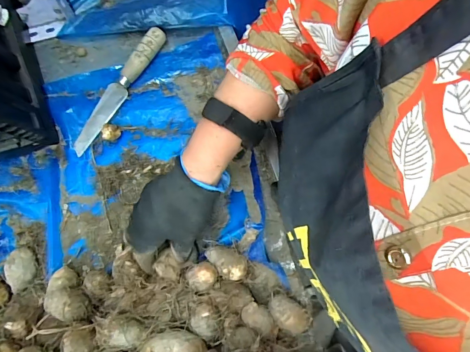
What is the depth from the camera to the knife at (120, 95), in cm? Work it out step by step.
Opposite edges: (162, 30), (75, 152)
Physical span across the line of sight ~ 20.8 cm
Apparent span = sqrt((162 - 75)**2 + (152 - 30)**2) = 150 px
Focal length ~ 340 px
Distance from the camera = focal length * physical span / apparent span = 340 * 20.8 / 150 = 47.1 cm
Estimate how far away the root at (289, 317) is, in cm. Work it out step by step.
Opposite edges: (270, 299), (307, 329)
Physical span across the line of sight ~ 5.5 cm
Apparent span = sqrt((307 - 270)**2 + (329 - 299)**2) = 48 px
Distance from the camera = focal length * physical span / apparent span = 340 * 5.5 / 48 = 39.0 cm
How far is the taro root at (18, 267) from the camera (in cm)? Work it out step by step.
Opposite edges: (19, 247), (19, 291)
Physical span across the line of sight ~ 5.4 cm
Apparent span = 291 - 247 = 44 px
Distance from the camera = focal length * physical span / apparent span = 340 * 5.4 / 44 = 41.7 cm
